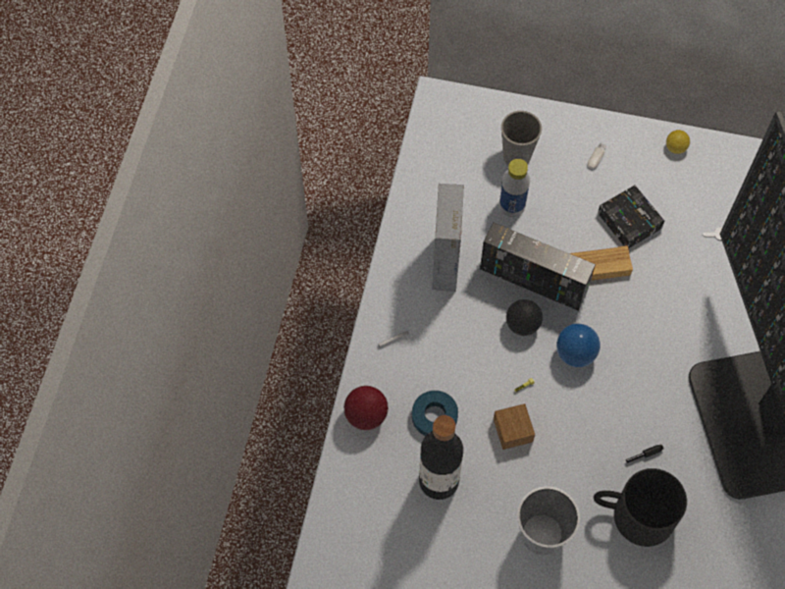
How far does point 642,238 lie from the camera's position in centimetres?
213.2

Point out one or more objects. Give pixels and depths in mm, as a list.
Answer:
- box (447, 237): 1951 mm
- ball (366, 407): 1951 mm

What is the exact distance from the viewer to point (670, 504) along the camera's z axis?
194.8 centimetres

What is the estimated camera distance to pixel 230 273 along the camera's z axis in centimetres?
222.8

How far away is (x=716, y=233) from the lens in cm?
214.6

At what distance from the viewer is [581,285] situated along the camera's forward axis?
6.602 feet

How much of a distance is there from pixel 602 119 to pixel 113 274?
0.981 meters

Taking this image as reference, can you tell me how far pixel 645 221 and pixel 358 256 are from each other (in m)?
0.880

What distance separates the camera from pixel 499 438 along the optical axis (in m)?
1.990

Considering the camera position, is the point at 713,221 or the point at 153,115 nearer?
the point at 153,115

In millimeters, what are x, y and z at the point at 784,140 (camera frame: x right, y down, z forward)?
(503, -197, 1711)

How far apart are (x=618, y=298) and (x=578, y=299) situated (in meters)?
0.081

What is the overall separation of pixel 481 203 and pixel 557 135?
18.5cm

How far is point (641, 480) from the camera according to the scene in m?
1.926

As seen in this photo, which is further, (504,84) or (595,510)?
(504,84)

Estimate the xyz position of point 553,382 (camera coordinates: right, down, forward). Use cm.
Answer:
(24.7, 13.4, 203.7)

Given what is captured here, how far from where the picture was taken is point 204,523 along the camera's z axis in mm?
2430
